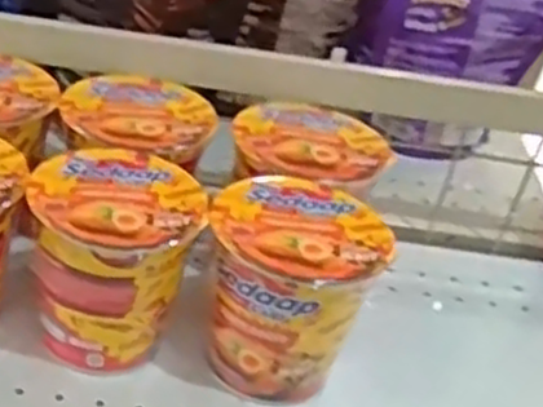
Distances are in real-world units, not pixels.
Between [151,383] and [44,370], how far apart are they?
0.069 metres

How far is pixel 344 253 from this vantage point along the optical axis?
57.1cm

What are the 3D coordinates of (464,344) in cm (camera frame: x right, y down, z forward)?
(13.5, 10.1, 71.0)

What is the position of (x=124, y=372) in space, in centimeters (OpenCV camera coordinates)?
(-9.3, 10.8, 60.0)

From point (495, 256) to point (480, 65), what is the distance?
0.545ft

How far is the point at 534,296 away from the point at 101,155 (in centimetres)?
36.0

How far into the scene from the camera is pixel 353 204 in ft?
2.050

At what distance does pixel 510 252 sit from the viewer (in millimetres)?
823

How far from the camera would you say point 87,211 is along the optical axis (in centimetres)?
55.8

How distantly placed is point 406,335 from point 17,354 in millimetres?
277

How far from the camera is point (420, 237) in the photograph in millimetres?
811

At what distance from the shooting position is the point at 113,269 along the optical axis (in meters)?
0.543

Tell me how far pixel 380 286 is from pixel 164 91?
0.712 ft

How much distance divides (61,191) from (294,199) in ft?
0.480

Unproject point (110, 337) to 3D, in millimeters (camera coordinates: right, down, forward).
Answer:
(-98, 82, 577)

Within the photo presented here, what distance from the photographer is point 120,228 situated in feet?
1.811

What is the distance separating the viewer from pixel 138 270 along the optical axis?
0.550 m

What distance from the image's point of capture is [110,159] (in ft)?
2.002
